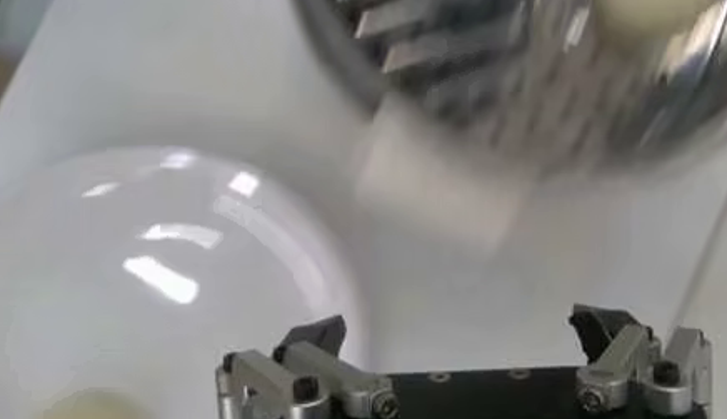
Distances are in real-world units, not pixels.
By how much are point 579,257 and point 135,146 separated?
391 millimetres

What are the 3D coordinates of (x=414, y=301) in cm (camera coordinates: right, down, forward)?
(4.6, 8.0, 48.0)

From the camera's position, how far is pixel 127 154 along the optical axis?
429mm

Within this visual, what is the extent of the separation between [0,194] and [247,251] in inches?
7.14

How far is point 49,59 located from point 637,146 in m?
0.430

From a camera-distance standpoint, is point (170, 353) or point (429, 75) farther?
point (170, 353)

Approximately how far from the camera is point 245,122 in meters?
0.457

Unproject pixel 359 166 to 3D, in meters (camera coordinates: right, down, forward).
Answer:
(-0.002, -0.037, 0.468)

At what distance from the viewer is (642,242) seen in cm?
49.7

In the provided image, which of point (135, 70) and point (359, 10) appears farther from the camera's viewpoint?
point (135, 70)

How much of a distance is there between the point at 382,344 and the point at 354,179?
144 millimetres

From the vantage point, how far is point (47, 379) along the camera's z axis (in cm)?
44.5

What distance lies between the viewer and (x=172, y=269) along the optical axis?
0.451 meters

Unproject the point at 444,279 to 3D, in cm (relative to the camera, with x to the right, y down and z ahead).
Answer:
(7.2, 6.1, 48.1)

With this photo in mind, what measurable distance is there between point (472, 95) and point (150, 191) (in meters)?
0.260

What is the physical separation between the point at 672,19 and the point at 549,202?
0.218m

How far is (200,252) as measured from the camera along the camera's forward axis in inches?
17.79

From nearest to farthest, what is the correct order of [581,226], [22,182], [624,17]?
[624,17] < [22,182] < [581,226]

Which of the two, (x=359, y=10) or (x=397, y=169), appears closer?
(x=359, y=10)

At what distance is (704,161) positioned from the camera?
0.496m

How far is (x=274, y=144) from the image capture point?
0.460m

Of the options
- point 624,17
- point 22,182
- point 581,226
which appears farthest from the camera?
point 581,226

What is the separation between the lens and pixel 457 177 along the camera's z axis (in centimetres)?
47.7
